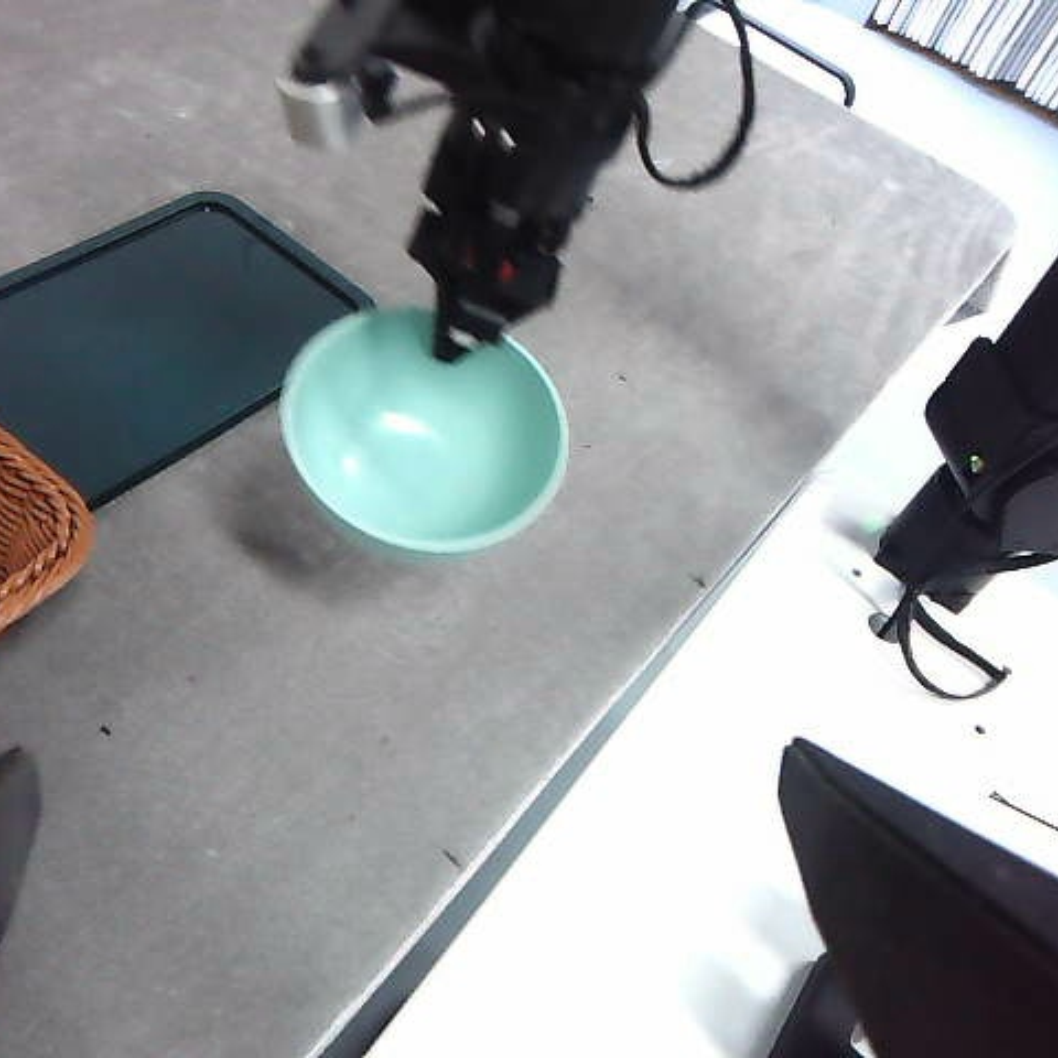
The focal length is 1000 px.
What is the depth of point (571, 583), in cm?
53.3
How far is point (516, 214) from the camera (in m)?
0.410
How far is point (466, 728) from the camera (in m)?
0.466
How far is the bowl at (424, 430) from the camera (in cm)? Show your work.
Real size ≈ 13.5 cm
Edge pixels: (282, 383), (561, 481)
Apparent size = √((561 - 282)² + (481 - 383)²) = 296 px
Depth = focal length · real size / apparent size = 1000 · 13.5 / 296 = 45.6 cm
